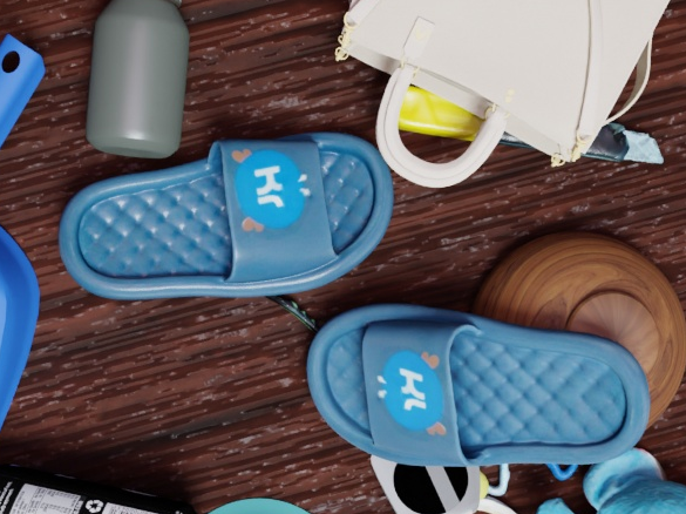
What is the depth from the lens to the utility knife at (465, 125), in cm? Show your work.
Edge pixels: (402, 107), (662, 154)
Physical size parallel to the image plane: about 17.4 cm
Apparent size = sqrt((662 - 402)^2 + (154 - 107)^2) = 264 px
Focal length: about 1080 px
Depth = focal length * physical size / apparent size = 1080 * 17.4 / 264 = 71.2 cm
